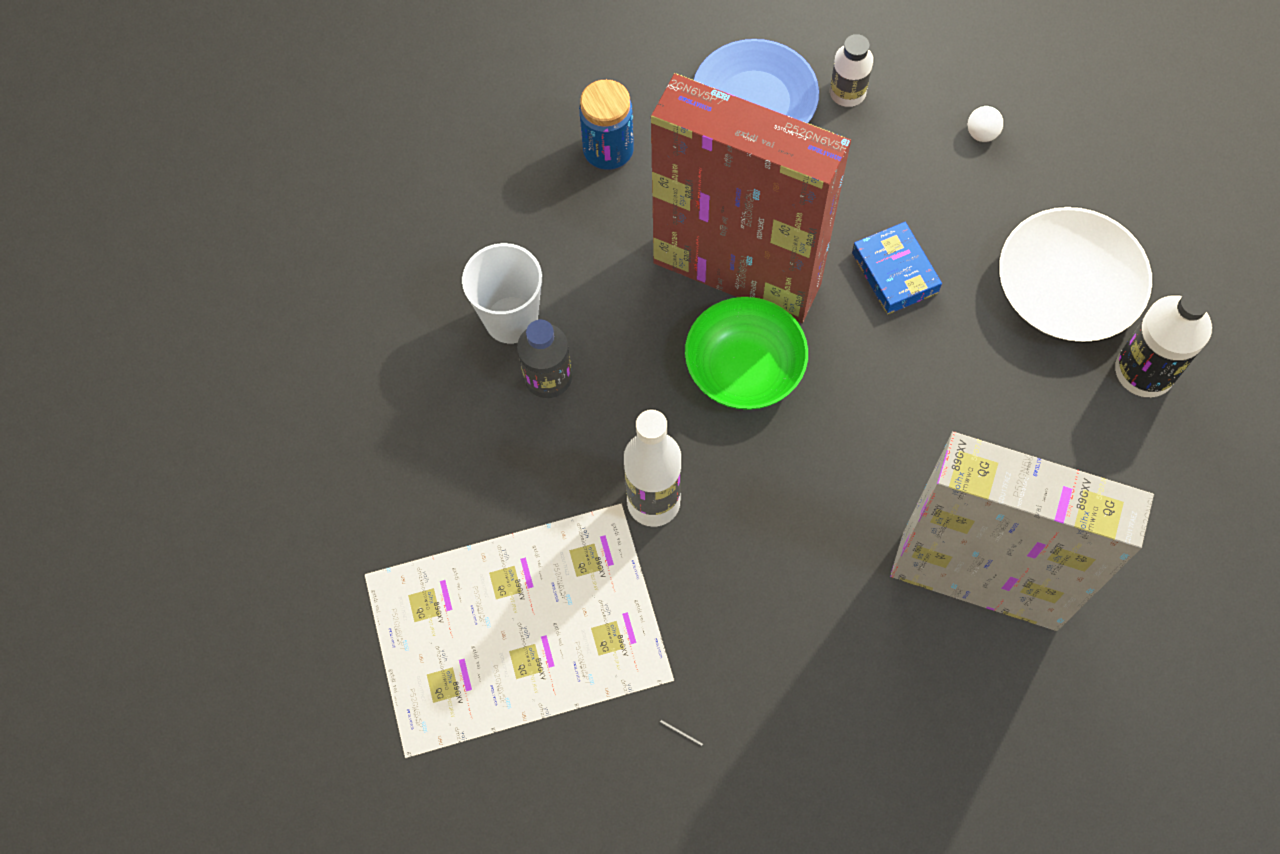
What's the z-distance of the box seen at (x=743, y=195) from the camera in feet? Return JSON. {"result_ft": 5.0}
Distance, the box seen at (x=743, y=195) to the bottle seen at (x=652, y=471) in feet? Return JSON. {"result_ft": 1.0}
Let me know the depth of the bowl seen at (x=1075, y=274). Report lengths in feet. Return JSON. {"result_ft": 5.7}
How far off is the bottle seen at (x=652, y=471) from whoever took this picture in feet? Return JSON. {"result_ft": 4.9}
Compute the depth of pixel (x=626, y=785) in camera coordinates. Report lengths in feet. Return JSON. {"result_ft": 5.0}
